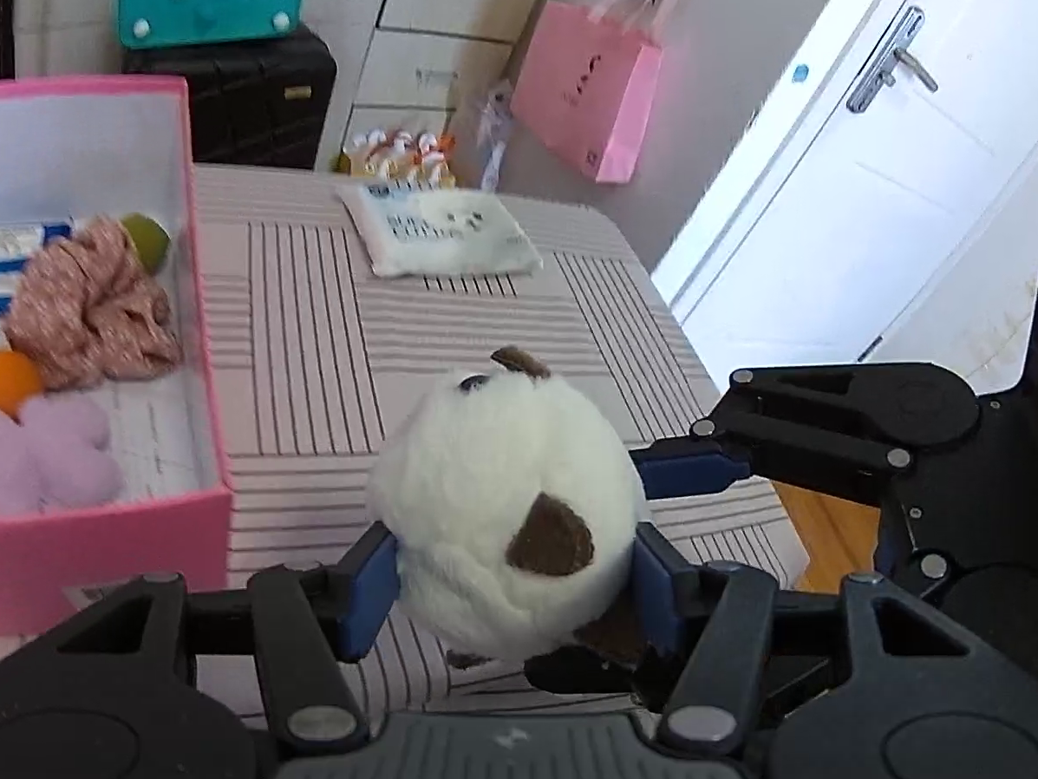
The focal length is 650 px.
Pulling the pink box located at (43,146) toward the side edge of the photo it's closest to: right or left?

left

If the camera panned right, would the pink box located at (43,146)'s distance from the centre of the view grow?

yes

